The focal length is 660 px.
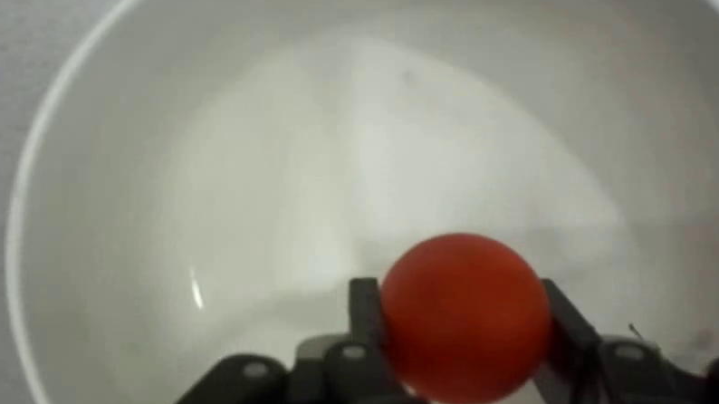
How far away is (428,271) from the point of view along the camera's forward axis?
15.3cm

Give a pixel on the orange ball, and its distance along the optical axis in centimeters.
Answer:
(466, 319), 14.6 centimeters

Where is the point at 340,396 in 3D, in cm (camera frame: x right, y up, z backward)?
(-0.3, -3.3, -11.1)

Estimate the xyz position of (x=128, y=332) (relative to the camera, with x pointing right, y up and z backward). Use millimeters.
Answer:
(-63, -35, -175)

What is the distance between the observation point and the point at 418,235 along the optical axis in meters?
0.209

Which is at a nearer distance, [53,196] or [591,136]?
[53,196]

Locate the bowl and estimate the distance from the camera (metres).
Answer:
(250, 171), 0.200 metres

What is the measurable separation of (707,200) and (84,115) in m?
0.147

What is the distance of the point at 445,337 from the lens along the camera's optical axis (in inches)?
5.74

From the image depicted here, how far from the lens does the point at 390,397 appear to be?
0.105 m

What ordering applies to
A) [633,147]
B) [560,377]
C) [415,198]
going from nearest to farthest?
[560,377] < [633,147] < [415,198]

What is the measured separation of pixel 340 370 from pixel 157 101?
85 millimetres

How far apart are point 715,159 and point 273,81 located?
0.114 metres

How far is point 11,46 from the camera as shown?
211 millimetres

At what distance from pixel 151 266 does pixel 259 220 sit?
1.41 inches

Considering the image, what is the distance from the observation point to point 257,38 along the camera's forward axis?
0.570ft

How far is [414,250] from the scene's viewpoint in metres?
0.163

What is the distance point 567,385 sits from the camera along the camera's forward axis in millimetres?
138

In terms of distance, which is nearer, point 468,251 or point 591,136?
point 468,251
